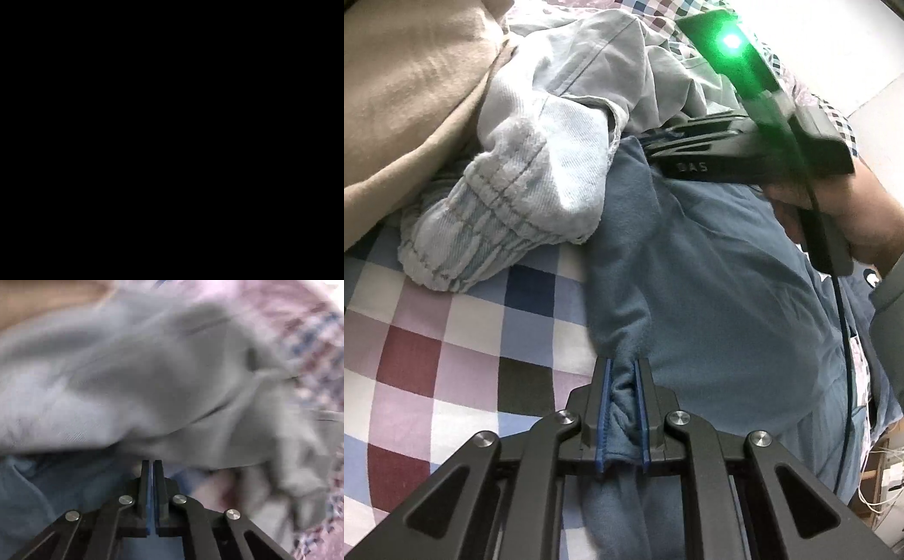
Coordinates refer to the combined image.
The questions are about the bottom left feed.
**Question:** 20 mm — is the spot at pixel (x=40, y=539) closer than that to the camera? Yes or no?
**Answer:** no

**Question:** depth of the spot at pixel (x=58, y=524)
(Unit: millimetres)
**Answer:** Estimated at 50 mm.

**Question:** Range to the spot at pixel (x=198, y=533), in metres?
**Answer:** Close to 0.053 m.

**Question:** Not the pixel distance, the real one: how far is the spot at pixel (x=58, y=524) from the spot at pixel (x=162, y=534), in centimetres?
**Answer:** About 4.4 cm.

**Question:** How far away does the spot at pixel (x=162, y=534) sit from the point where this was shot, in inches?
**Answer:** About 2.4 in from the camera.

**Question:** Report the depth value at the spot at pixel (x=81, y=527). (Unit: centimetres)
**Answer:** Maybe 5.3 cm.

